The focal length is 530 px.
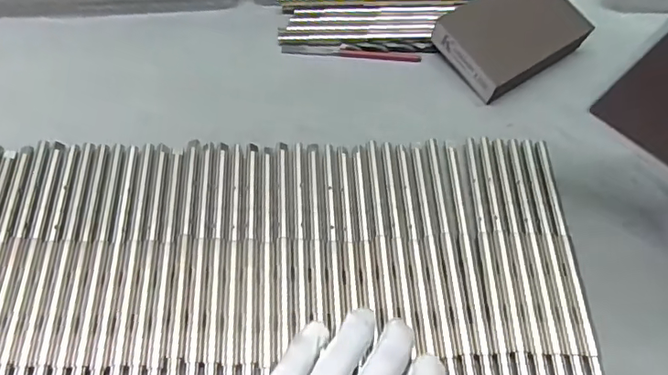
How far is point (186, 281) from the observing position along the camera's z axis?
31.0 cm

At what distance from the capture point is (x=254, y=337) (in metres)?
0.295

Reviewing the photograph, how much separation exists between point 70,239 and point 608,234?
0.334 metres

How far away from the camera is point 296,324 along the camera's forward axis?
0.978 ft

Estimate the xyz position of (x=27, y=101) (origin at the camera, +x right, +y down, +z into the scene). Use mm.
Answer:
(-217, -61, 376)

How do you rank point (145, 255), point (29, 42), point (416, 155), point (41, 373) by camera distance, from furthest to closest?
point (29, 42) → point (416, 155) → point (145, 255) → point (41, 373)

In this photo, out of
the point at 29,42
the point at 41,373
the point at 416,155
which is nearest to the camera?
the point at 41,373

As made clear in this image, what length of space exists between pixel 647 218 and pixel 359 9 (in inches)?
10.14

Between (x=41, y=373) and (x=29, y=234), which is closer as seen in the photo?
(x=41, y=373)

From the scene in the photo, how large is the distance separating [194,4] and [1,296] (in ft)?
0.842

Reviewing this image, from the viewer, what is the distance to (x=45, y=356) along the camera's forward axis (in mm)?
287

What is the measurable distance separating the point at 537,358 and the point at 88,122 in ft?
1.063

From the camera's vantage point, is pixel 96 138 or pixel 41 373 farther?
pixel 96 138

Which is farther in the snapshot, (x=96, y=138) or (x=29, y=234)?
(x=96, y=138)

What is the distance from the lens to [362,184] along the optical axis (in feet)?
1.137

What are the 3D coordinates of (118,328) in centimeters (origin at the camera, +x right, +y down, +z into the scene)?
(-12.0, 7.9, 29.5)

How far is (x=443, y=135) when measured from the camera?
1.210 ft

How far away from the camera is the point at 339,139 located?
14.39 inches

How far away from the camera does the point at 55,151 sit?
0.354 m

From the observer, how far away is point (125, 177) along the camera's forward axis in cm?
34.6

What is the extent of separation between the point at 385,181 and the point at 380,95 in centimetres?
7.4

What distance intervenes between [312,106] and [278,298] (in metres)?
0.143

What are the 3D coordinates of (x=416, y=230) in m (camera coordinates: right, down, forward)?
(0.052, 0.027, 0.331)
